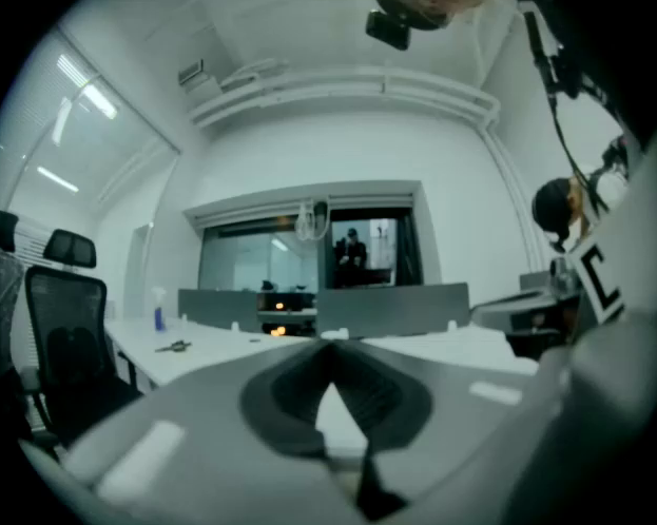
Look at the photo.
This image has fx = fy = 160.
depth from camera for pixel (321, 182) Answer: I'd estimate 107.1cm.
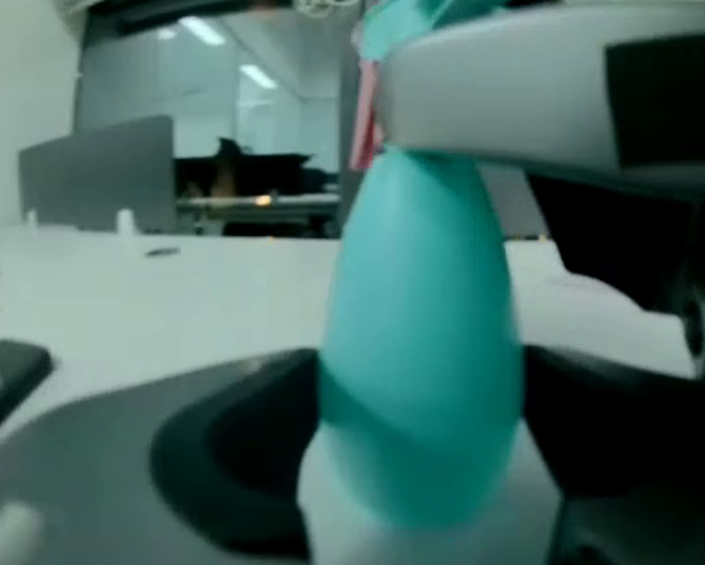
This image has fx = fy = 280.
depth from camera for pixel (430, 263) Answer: I'd estimate 6.4cm.
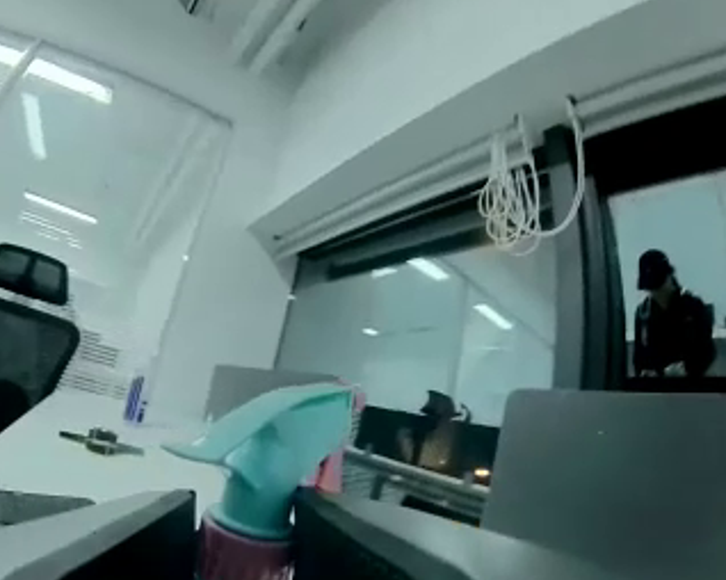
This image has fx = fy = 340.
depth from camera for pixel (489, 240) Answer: I'd estimate 139.6cm.
